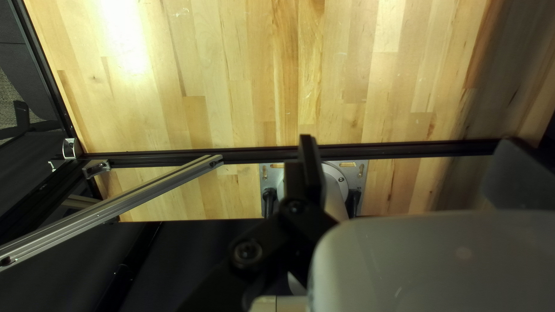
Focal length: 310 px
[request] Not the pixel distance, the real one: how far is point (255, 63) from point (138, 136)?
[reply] Around 0.229m.
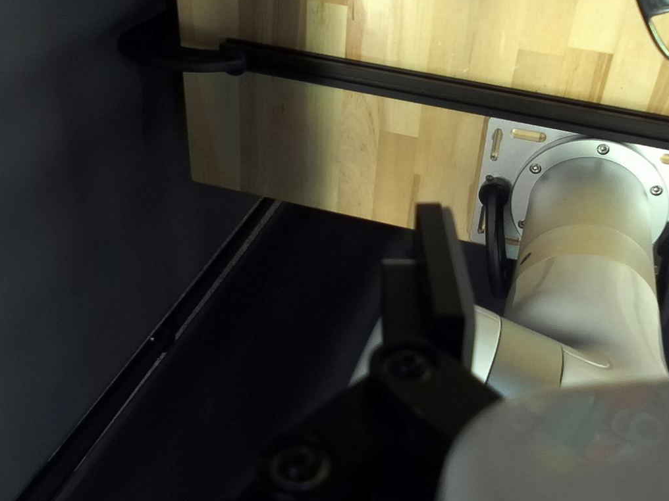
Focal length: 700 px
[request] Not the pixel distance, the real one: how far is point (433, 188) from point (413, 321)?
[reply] Around 0.521m.
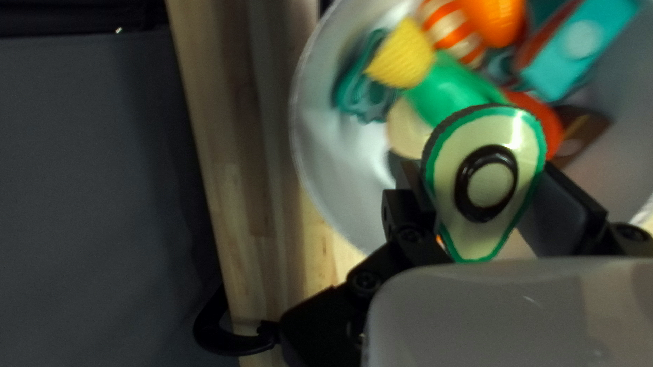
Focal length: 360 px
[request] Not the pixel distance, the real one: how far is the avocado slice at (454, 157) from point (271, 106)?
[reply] Around 0.274m.
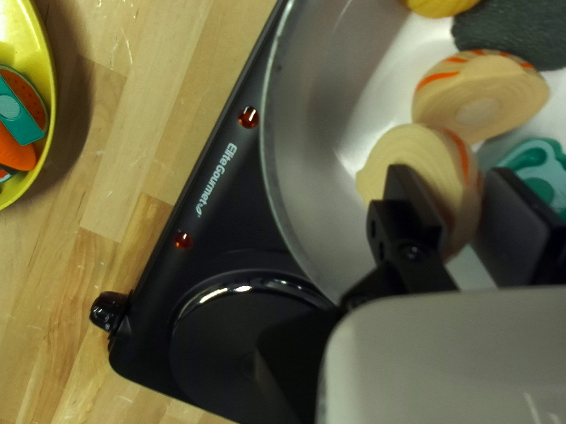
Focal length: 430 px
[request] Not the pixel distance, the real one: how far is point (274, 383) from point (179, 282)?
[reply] Around 0.225m.
